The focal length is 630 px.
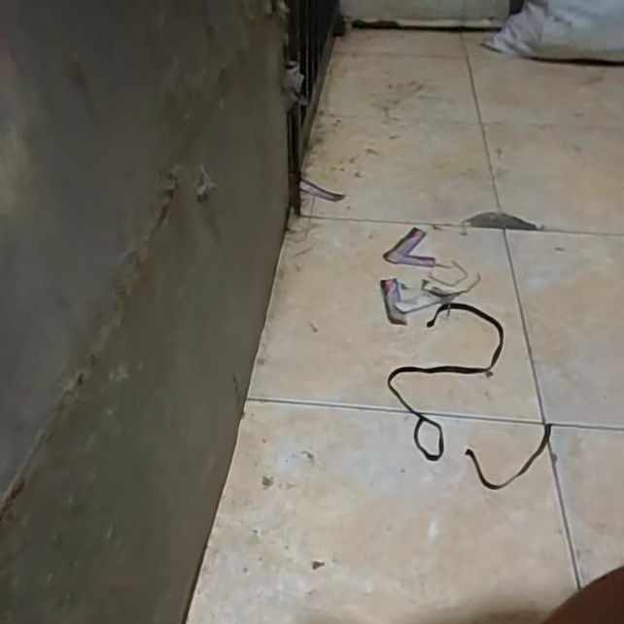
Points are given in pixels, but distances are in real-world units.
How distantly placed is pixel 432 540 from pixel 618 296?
0.488m

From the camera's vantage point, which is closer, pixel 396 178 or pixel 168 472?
pixel 168 472

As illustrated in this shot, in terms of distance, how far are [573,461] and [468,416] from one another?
121mm

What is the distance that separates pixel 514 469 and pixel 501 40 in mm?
1409

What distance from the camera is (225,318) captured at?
607mm

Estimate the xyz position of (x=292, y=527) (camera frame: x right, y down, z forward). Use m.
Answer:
(-0.020, 0.214, 0.621)

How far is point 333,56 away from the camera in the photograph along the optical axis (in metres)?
1.647

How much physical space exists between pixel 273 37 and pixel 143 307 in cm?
47.1

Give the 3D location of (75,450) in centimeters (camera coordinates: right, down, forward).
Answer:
(-11.1, 6.5, 29.5)

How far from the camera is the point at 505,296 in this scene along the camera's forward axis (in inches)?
34.88

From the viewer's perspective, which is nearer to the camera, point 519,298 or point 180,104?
point 180,104

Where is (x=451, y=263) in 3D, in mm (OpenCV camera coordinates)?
(209, -72, 940)

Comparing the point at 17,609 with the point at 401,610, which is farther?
the point at 401,610

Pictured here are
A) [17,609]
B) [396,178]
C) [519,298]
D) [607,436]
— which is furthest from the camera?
[396,178]

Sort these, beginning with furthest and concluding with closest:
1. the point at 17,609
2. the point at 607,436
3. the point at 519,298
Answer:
1. the point at 519,298
2. the point at 607,436
3. the point at 17,609

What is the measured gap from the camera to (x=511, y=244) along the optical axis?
991 millimetres

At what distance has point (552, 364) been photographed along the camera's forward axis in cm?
79.2

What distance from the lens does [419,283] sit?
900 millimetres

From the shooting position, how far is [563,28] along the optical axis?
5.177 ft

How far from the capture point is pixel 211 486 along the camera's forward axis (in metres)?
0.591

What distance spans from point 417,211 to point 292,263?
10.82 inches

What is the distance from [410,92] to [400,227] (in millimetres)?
575

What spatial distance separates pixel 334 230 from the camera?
1016mm
